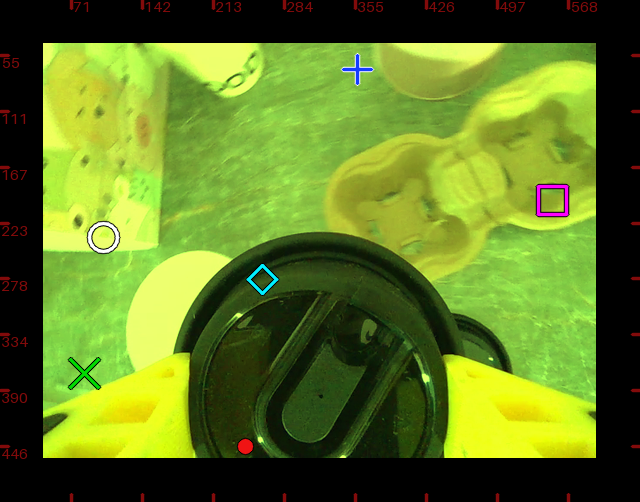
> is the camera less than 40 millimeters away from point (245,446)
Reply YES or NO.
NO
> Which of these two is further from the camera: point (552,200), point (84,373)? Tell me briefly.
Point (84,373) is deeper.
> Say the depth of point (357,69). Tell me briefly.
299 millimeters, roughly.
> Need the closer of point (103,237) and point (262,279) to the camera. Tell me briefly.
Point (262,279), it seems.
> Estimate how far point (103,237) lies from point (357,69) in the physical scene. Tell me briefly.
Just about 254 millimeters.
